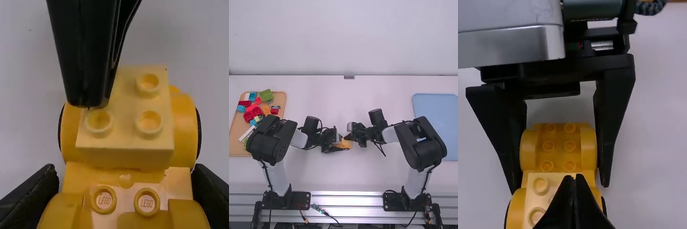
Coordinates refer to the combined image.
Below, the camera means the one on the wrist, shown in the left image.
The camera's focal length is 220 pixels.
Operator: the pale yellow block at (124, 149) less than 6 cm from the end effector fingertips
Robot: yes
